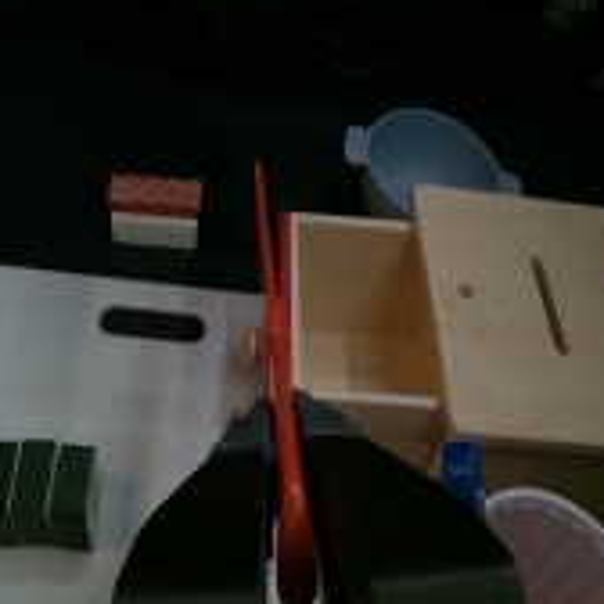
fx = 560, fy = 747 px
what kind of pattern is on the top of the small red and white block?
wavy or zigzag light lines on red
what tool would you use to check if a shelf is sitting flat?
a spirit level
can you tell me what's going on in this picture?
a dark gripper holds a thin red item near an open wooden drawer, with a bowl, a white board and some small blocks around it.
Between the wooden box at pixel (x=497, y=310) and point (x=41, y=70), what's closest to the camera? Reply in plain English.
The wooden box at pixel (x=497, y=310) sits closer.
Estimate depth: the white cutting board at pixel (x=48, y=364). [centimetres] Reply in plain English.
It's about 38.6cm away.
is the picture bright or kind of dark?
pretty dark and dim
